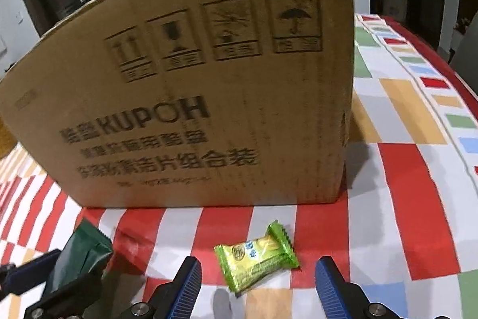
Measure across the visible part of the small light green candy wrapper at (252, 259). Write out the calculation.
Physical span: about 4.4 cm
Edge pixels: (222, 272), (291, 243)
Span in pixels = sqrt((291 - 222)^2 + (272 - 243)^2) = 75 px
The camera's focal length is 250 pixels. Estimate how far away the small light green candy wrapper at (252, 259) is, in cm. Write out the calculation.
Depth = focal length * physical span / span in pixels = 250 * 4.4 / 75 = 14.7 cm
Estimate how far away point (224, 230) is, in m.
0.166
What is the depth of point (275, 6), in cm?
6.2
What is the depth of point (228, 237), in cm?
16.3
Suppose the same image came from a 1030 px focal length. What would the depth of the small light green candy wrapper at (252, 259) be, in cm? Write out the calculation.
Depth = focal length * physical span / span in pixels = 1030 * 4.4 / 75 = 60.4 cm
